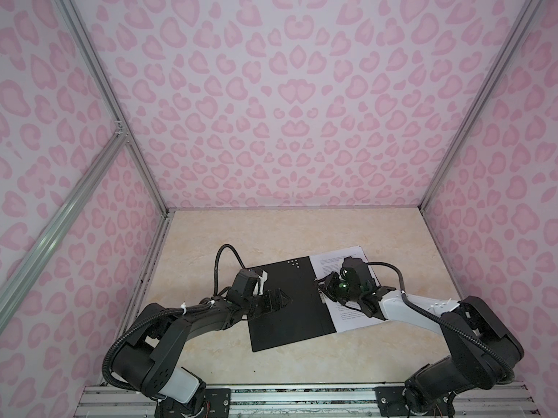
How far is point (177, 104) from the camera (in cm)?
91.5
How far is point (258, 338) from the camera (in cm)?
86.6
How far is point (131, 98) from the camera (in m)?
0.893
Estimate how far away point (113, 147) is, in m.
0.869
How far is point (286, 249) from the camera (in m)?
1.093
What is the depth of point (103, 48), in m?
0.786
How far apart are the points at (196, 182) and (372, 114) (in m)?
0.739
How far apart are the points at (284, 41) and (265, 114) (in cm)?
22.1
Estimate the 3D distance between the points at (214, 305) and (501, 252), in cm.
88.8
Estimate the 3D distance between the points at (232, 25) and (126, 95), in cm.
41.1
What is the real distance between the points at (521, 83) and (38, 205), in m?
1.311
